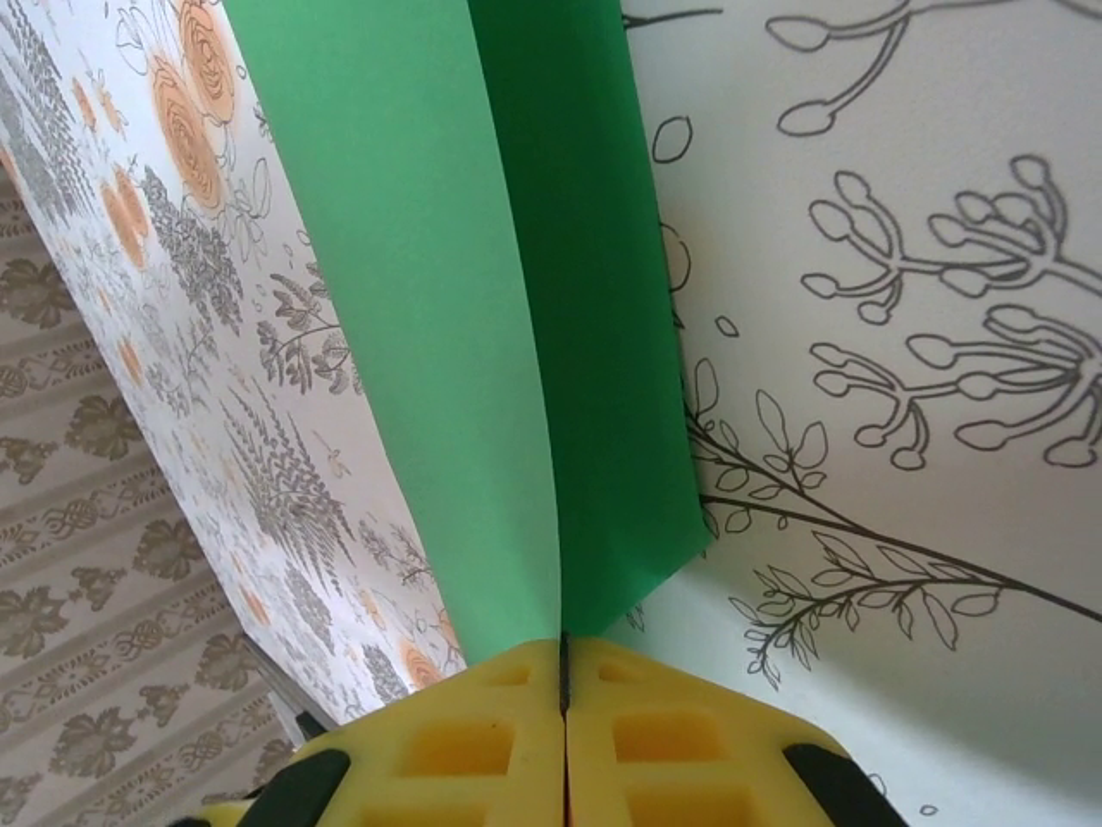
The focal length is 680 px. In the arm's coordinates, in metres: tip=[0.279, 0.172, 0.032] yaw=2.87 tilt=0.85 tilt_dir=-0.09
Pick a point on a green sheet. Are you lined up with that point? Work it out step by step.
Green sheet: at (588, 474)
Spot straight below the gripper: (674, 581)
Offset right in the picture ≈ -0.005 m
Offset up in the picture ≈ 0.027 m
Picture right, in the arm's axes = (cos(yaw), sin(yaw)) = (cos(2.87), sin(2.87)) = (-0.963, 0.268)
Picture up, in the arm's axes = (-sin(yaw), cos(yaw)) = (-0.268, -0.963)
Move = offset right · picture right + offset up · picture up = -0.005 · (-0.963, 0.268) + 0.027 · (-0.268, -0.963) = (-0.002, -0.027) m
Target = tip + move = (0.279, 0.172) + (-0.002, -0.027) = (0.277, 0.145) m
Length of the move = √((-0.002)² + (-0.027)²) = 0.027 m
Lined up (within 0.02 m)? 0.027 ≥ 0.02, so no
